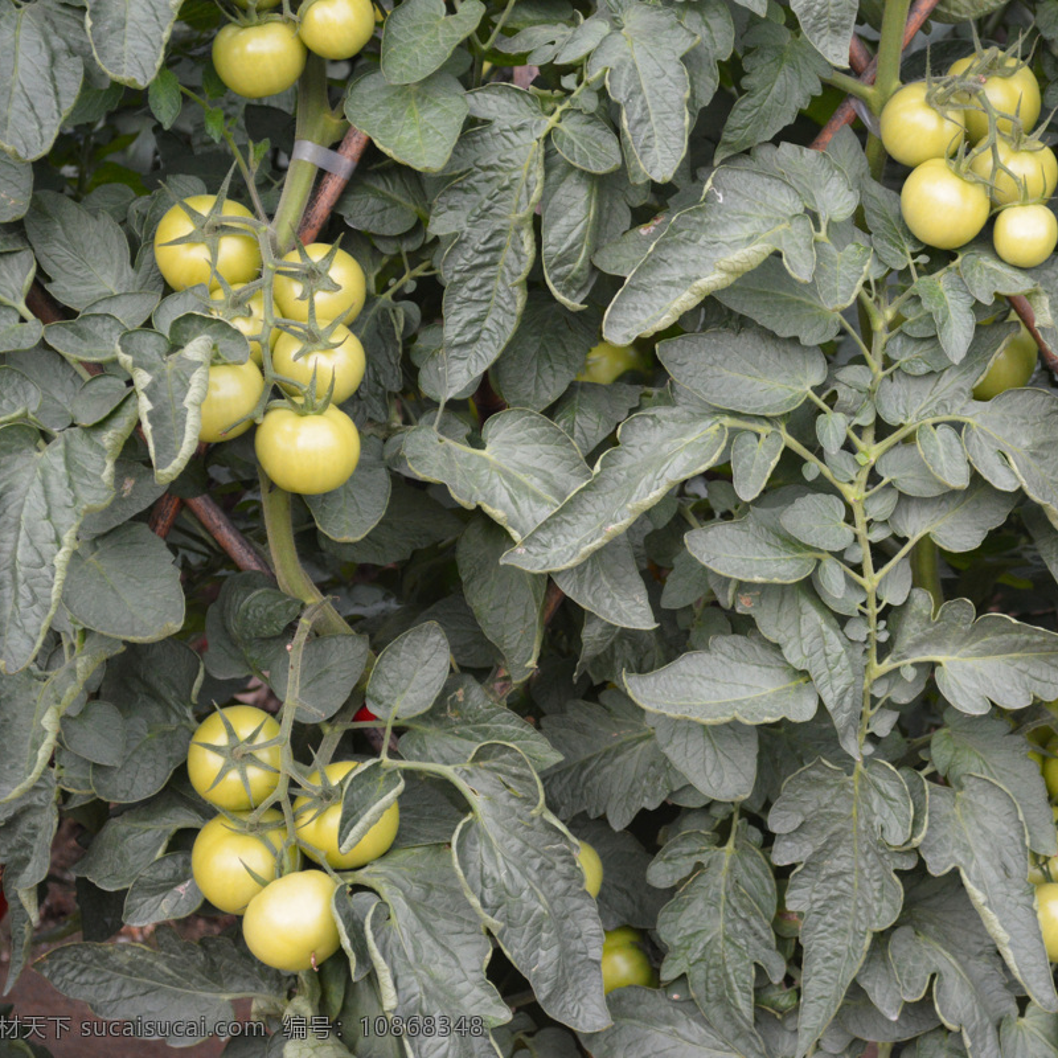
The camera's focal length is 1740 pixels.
1. Could you tell me the width of the unripe tomato located at <237, 761>?
A. 5.6 centimetres
B. 1.2 centimetres
C. 2.6 centimetres
A
2. I need the width of the green leaf located at <530, 888>.
A. 5.7 centimetres
B. 11.3 centimetres
A
3. Determine the length of the green leaf located at <530, 888>.
A. 8.5 centimetres
B. 15.8 centimetres
B
